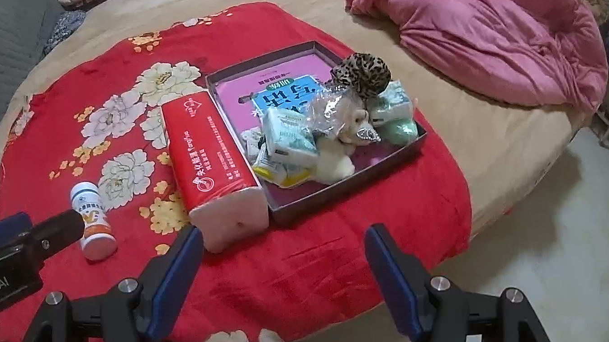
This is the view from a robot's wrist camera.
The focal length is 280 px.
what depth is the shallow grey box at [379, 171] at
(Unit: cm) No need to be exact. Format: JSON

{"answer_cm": 32}

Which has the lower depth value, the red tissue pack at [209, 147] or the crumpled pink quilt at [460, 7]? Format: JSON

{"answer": "red tissue pack"}

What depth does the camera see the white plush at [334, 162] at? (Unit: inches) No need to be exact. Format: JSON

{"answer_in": 12}

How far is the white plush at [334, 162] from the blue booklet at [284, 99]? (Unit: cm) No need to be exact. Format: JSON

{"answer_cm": 18}

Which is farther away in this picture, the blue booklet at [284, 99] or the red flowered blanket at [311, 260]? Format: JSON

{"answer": "blue booklet"}

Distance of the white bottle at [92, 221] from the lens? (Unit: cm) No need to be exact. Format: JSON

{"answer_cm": 28}

